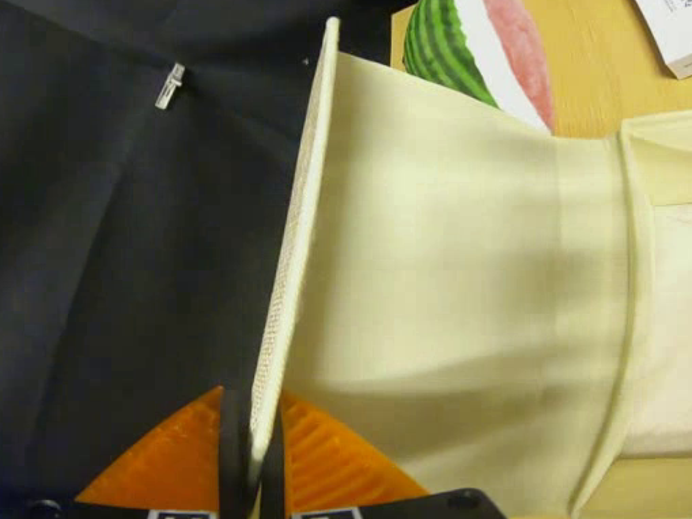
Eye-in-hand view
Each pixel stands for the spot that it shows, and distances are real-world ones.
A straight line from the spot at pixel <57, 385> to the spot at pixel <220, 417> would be 746 millimetres long.
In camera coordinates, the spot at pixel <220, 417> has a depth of 128 millimetres.
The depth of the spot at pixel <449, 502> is 80 millimetres.
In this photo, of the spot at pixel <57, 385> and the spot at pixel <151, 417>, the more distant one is the spot at pixel <151, 417>.
